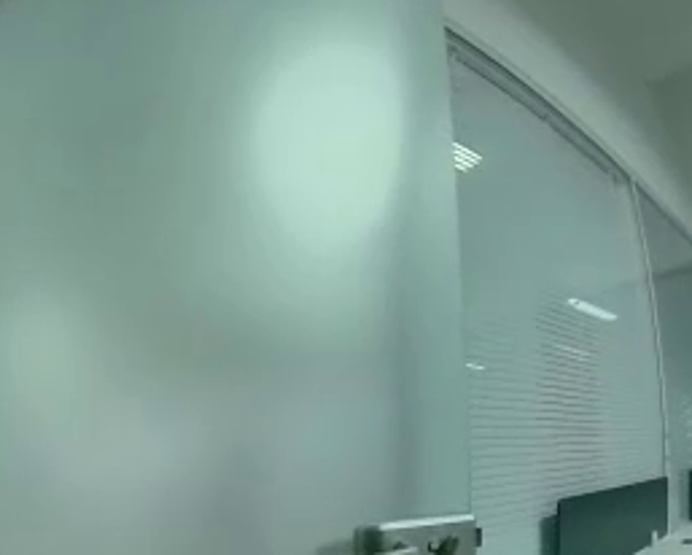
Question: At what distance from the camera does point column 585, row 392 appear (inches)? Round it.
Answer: around 40 inches

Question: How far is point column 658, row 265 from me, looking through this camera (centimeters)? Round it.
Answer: around 155 centimeters

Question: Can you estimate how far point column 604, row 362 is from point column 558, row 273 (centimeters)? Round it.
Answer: around 33 centimeters

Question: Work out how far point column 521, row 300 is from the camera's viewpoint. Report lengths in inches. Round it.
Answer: around 39 inches

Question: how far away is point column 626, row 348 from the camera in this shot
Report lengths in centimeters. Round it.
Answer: around 120 centimeters

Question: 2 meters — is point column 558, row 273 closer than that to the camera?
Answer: yep

